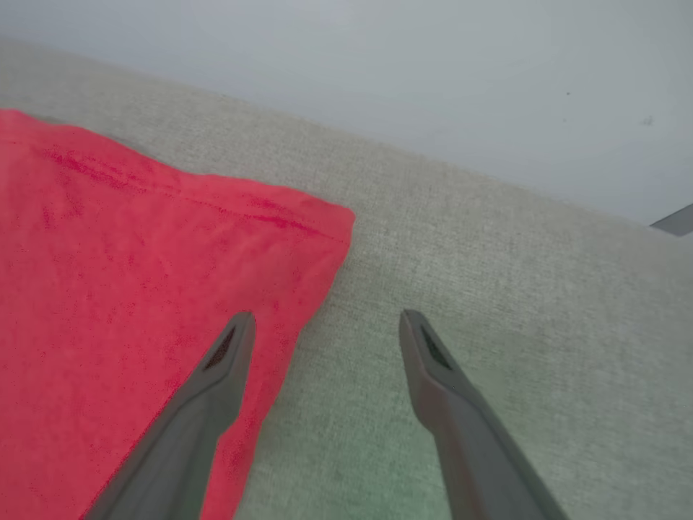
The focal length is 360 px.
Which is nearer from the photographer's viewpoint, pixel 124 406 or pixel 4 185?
pixel 124 406

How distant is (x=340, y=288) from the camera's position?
17.8cm

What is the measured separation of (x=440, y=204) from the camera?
0.691 ft

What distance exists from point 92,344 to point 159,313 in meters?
0.031

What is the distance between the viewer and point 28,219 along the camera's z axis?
17.1 cm

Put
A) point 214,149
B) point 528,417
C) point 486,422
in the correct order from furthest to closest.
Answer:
point 214,149, point 528,417, point 486,422

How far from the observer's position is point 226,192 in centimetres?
18.8

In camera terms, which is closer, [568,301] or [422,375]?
[422,375]

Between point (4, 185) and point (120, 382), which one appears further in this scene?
point (4, 185)

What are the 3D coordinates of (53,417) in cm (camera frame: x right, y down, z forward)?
(-12.1, 6.5, 13.5)

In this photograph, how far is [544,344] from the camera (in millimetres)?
182

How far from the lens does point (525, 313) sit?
0.618 ft

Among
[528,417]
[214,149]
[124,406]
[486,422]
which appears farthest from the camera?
[214,149]

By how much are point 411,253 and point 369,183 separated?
4.9 cm

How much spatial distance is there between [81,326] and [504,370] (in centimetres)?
19.7

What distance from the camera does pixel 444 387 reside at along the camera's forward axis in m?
0.083

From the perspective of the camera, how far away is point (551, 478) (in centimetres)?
15.7

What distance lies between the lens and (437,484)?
0.149 metres

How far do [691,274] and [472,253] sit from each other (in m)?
0.132

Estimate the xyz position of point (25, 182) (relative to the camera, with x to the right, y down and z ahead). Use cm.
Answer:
(-17.6, -4.3, 17.9)

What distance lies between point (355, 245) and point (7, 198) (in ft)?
0.620

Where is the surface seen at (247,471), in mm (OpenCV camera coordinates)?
(-39, 85, 140)

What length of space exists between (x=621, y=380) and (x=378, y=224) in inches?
5.59
